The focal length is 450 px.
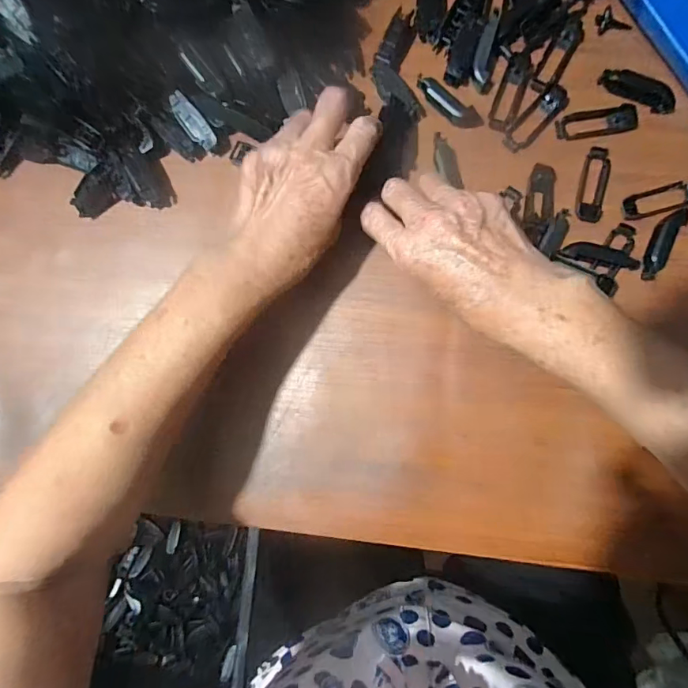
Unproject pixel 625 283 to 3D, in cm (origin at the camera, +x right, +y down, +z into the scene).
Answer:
(21.4, -4.6, 33.6)

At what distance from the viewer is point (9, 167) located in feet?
1.252

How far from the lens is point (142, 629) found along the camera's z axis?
0.768m

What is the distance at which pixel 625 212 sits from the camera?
33.3 centimetres

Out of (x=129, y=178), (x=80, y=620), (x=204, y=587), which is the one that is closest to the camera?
(x=80, y=620)

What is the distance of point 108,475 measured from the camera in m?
0.244

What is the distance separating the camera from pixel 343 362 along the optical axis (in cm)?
35.4

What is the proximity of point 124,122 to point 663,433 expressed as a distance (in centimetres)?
40.9

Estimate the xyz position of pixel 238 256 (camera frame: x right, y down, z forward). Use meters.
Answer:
(-0.063, -0.053, 0.276)

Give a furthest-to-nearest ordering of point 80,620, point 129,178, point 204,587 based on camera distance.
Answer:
point 204,587 > point 129,178 > point 80,620

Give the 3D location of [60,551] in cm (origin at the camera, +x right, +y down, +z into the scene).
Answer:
(-14.0, 10.2, 23.1)

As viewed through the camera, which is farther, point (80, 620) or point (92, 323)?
point (92, 323)

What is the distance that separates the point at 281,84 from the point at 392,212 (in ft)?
0.444

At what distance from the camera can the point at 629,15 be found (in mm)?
337

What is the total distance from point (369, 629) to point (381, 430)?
14.8cm

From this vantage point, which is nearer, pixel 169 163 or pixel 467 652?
pixel 467 652

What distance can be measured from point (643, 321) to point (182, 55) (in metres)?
0.392

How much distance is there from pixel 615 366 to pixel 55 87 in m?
0.411

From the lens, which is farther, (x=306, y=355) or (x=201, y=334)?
(x=306, y=355)

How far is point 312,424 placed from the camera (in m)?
0.355

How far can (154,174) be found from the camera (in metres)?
0.360

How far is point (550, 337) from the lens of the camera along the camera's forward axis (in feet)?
0.798

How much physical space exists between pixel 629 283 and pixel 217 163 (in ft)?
1.093
